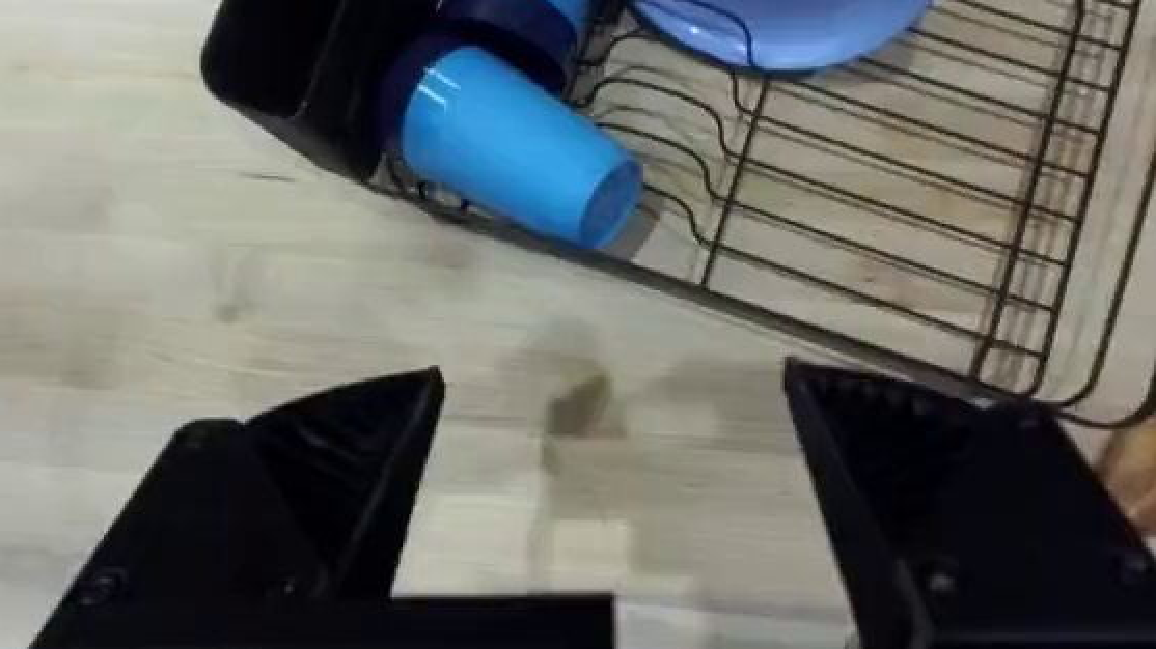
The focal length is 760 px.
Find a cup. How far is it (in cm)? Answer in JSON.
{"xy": [490, 137], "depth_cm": 35.7}
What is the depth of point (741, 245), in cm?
45.2
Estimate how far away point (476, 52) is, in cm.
37.6
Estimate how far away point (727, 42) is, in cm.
43.6
